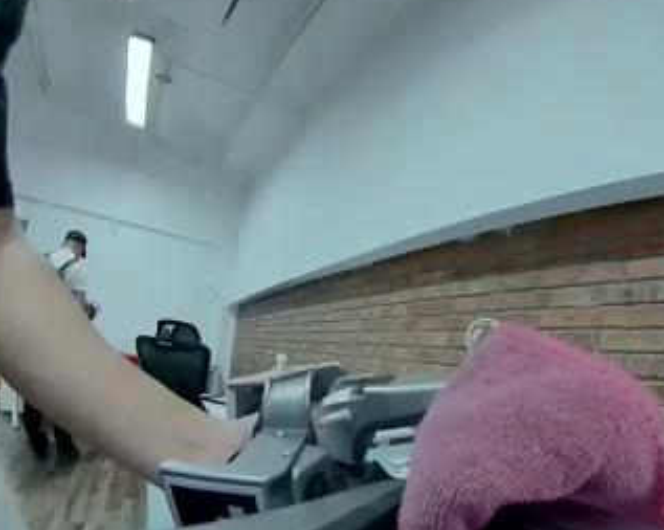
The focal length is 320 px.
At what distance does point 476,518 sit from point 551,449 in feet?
0.090

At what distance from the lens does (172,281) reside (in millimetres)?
3826

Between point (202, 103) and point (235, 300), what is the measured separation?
199.9cm

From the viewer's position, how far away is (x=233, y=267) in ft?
12.734

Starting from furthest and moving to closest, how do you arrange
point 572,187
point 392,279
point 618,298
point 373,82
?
point 373,82
point 392,279
point 572,187
point 618,298

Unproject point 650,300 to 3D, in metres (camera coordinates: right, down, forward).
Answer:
(0.671, 0.047, 0.449)

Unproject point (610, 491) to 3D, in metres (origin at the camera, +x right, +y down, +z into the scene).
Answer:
(0.068, 0.058, 0.046)

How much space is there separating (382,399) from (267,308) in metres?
2.792

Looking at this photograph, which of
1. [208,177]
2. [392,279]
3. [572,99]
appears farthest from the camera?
[208,177]

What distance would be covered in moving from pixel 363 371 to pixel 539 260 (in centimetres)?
88.8

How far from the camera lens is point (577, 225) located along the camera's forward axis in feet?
2.188

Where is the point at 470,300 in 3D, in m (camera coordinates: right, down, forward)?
(0.429, 0.104, 0.923)

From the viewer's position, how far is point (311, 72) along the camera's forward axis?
2.581 meters

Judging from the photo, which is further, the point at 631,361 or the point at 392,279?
the point at 392,279

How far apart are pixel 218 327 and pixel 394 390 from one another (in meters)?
3.952

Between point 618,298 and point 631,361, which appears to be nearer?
point 631,361

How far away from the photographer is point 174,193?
400.5 cm

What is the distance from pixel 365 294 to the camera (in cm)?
148.4

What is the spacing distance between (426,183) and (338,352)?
36.56 inches

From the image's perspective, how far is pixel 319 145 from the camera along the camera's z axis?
7.517 ft

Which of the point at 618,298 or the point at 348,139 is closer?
the point at 618,298

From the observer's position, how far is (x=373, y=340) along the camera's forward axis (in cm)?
133.3

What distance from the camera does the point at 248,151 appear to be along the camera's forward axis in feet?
12.665
